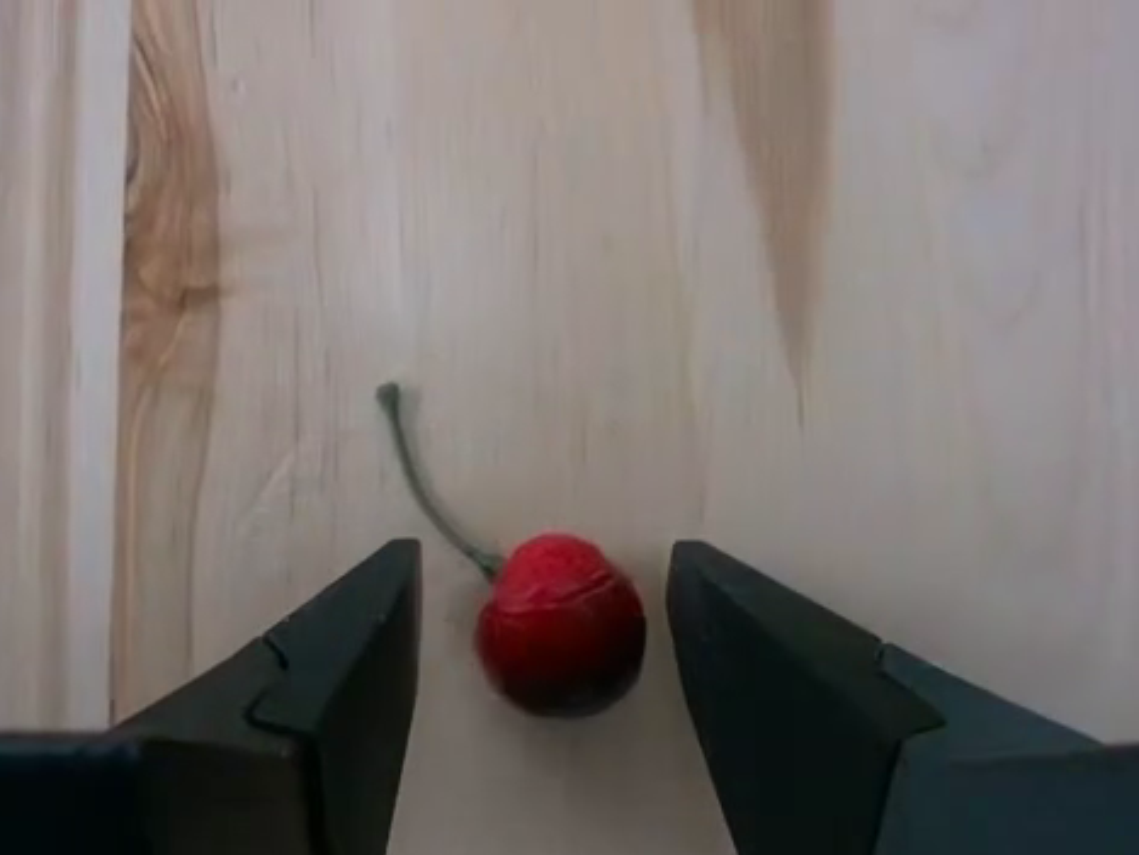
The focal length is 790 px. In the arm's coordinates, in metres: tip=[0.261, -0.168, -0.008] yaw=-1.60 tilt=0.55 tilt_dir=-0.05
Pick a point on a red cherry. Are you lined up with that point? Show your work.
Red cherry: at (562, 625)
Spot straight below the gripper: (562, 582)
Offset right in the image ≈ -0.001 m
Offset up in the image ≈ -0.005 m
Image right, in the arm's axes = (cos(yaw), sin(yaw)) = (cos(-1.60), sin(-1.60)) = (-0.029, -1.000)
Image up, in the arm's axes = (-sin(yaw), cos(yaw)) = (1.000, -0.029)
Move = offset right * image right + offset up * image up = -0.001 * (-0.029, -1.000) + (-0.005) * (1.000, -0.029) = (-0.005, 0.001) m
Goal = tip + move = (0.261, -0.168) + (-0.005, 0.001) = (0.256, -0.167) m
Distance to move = sqrt((-0.005)^2 + 0.001^2) = 0.005 m
Lined up (within 0.02 m)? 0.005 < 0.02, so yes
